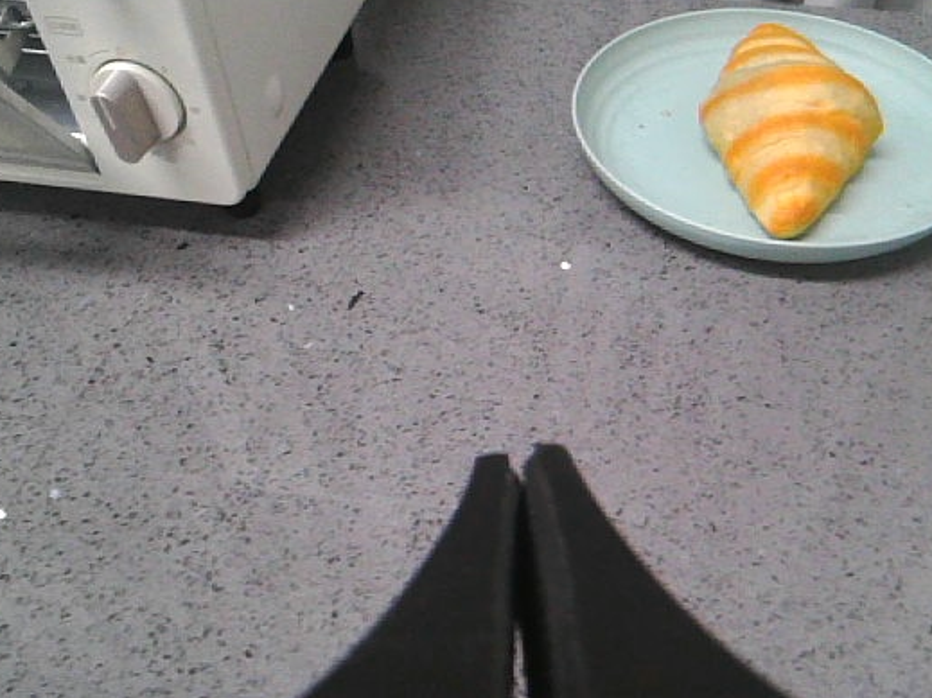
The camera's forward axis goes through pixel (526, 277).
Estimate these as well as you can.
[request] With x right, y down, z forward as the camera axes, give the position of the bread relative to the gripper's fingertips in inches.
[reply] (4.8, -4.0, 11.3)
